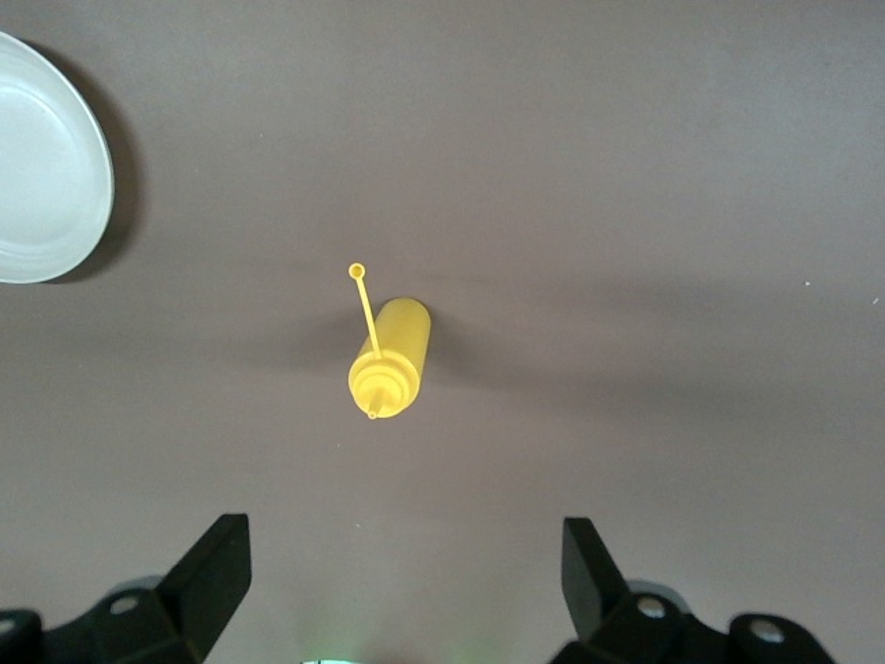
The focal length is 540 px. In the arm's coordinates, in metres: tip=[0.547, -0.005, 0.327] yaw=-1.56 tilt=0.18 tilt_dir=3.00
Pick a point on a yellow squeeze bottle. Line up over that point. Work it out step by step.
Yellow squeeze bottle: at (389, 365)
Going straight down, the gripper lands at: (439, 293)
Error right in the image ≈ -0.029 m
Error up in the image ≈ -0.016 m
Image right, in the arm's axes = (cos(yaw), sin(yaw)) = (cos(-1.56), sin(-1.56)) = (0.011, -1.000)
Image up, in the arm's axes = (-sin(yaw), cos(yaw)) = (1.000, 0.011)
Move = error right × image right + error up × image up = -0.029 × (0.011, -1.000) + (-0.016) × (1.000, 0.011) = (-0.016, 0.029) m
New position = tip + move = (0.547, -0.005) + (-0.016, 0.029) = (0.531, 0.024) m
Length of the move = √((-0.016)² + 0.029²) = 0.033 m
Already lined up (within 0.02 m)? 0.033 ≥ 0.02, so no
